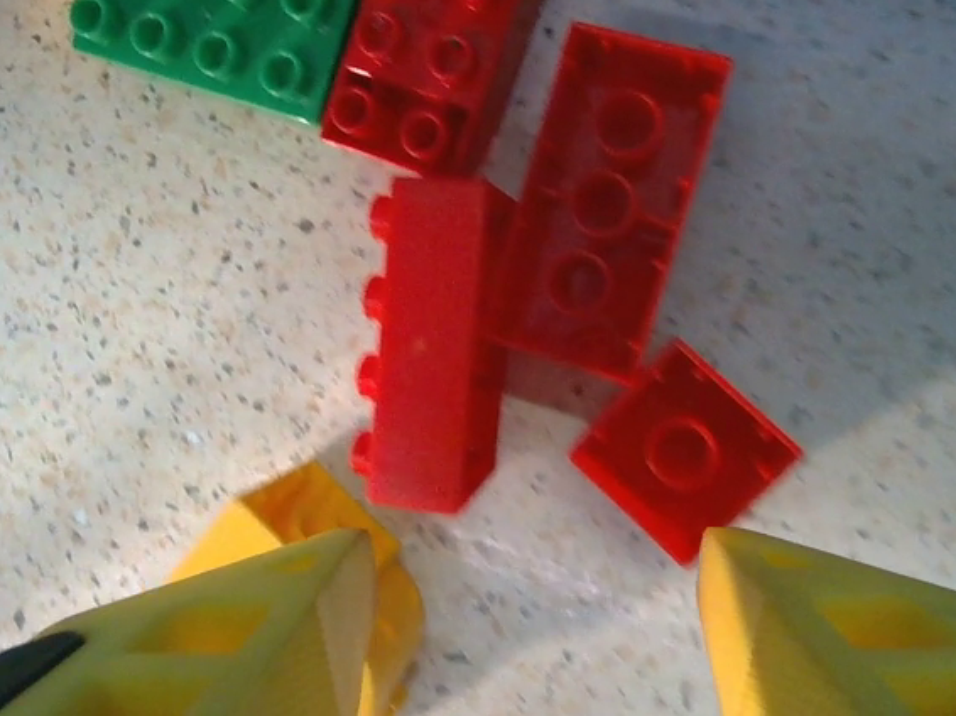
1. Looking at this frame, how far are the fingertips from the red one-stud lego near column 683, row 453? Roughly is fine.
4 cm
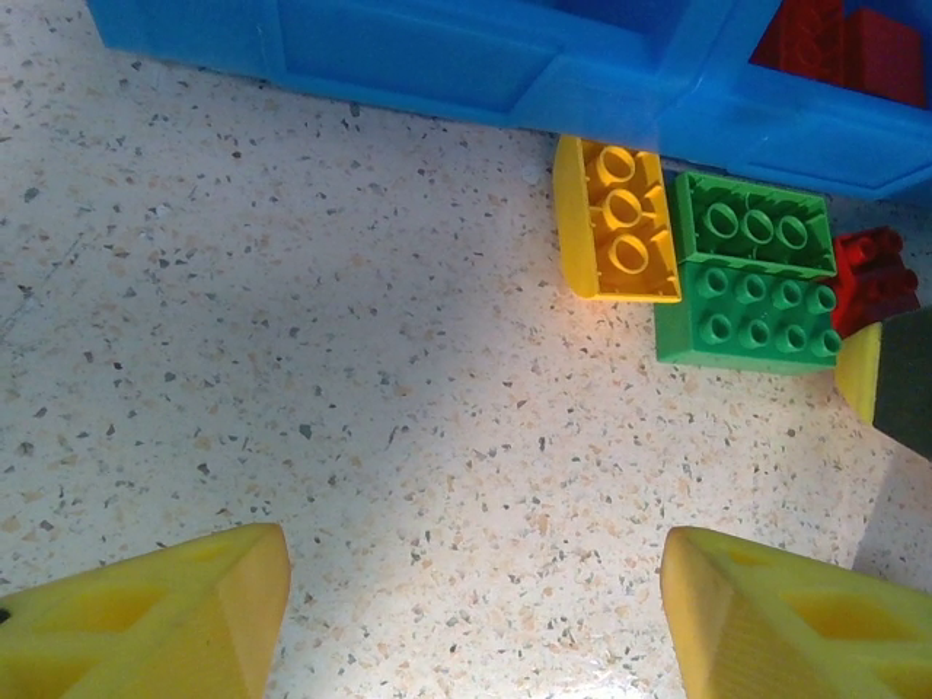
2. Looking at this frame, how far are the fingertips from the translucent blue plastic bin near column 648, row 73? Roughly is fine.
13 cm
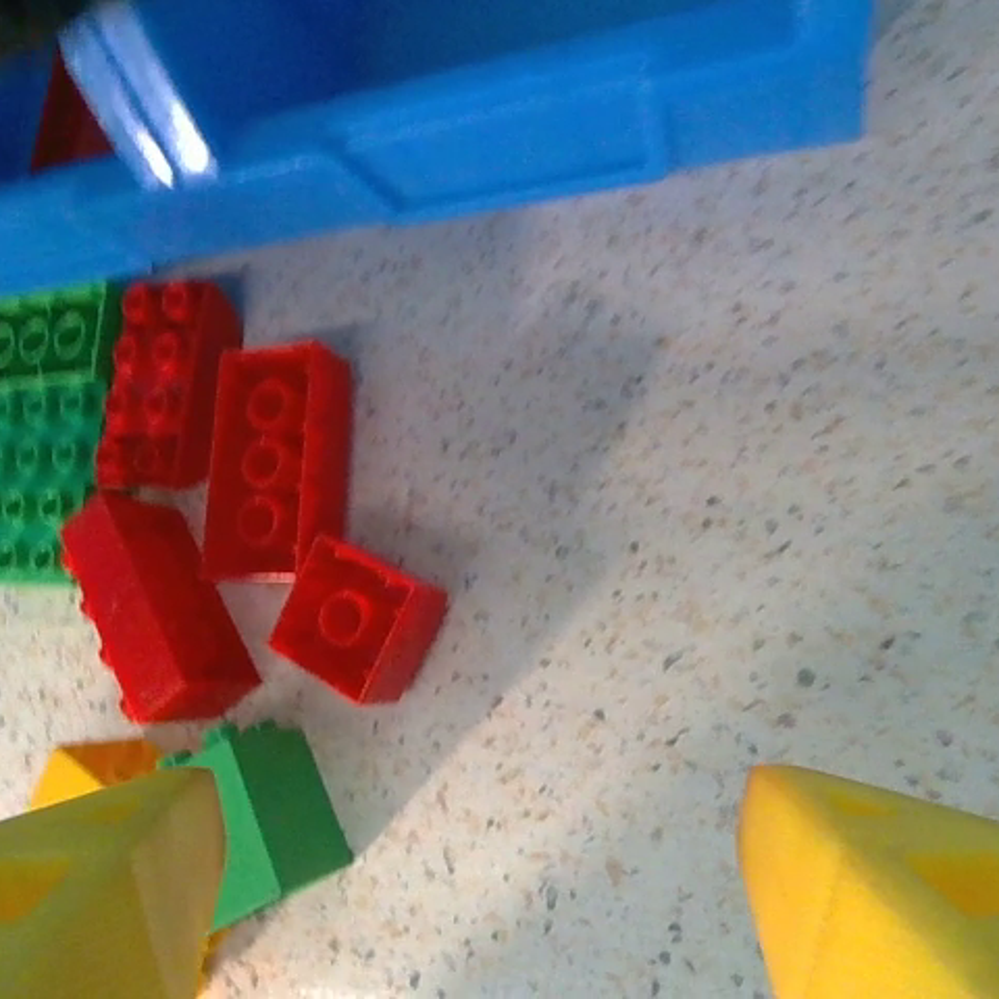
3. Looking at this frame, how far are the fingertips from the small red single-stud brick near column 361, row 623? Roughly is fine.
11 cm
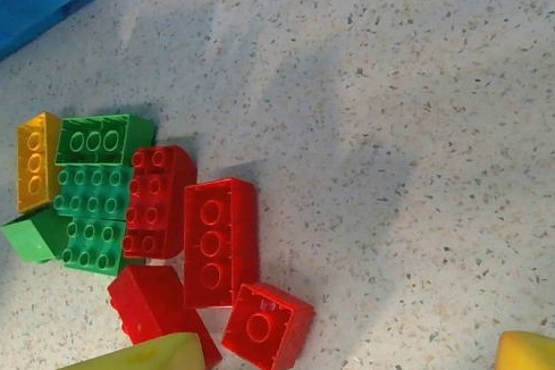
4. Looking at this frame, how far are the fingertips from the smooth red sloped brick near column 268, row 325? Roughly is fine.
12 cm
